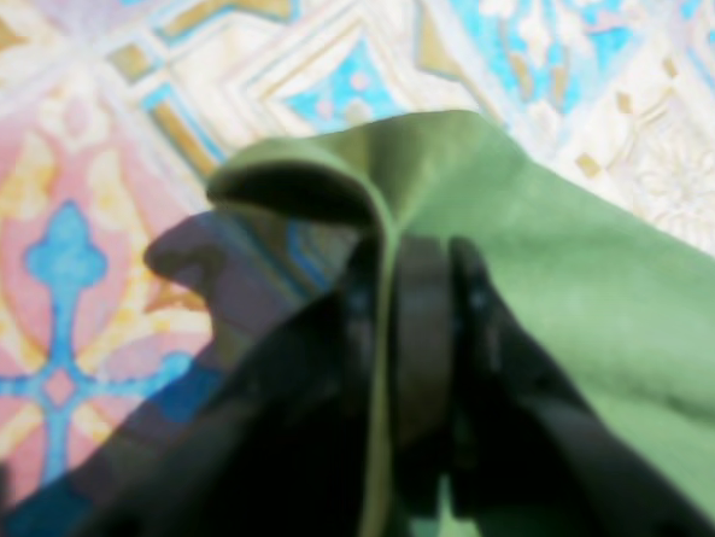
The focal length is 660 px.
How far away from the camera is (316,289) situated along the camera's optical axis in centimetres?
14.5

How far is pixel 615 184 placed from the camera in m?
0.202

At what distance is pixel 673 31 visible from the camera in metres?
0.236

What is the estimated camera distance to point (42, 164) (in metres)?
0.133

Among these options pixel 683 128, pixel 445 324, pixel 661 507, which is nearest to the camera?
pixel 661 507

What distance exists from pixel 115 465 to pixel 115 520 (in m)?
0.060

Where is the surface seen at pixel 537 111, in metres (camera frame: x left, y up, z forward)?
(-0.054, 0.046, 0.194)

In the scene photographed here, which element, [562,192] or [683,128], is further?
[683,128]

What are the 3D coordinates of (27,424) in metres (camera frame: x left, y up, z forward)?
(0.058, -0.028, 0.120)

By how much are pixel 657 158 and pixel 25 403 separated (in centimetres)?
19.6

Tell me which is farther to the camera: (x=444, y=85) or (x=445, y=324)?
(x=444, y=85)

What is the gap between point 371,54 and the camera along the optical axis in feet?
0.568

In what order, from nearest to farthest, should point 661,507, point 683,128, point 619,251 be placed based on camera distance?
1. point 661,507
2. point 619,251
3. point 683,128

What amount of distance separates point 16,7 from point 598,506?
14.0cm

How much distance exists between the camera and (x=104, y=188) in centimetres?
13.6

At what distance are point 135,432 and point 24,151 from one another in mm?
57

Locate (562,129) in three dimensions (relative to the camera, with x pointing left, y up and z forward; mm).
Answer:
(-62, 42, 198)

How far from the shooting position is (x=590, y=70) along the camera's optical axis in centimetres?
21.0

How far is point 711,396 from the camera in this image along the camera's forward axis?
178mm

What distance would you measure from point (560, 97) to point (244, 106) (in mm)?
101

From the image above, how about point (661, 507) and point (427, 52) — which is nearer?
point (661, 507)

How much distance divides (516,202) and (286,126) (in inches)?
2.23

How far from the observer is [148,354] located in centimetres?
13.1
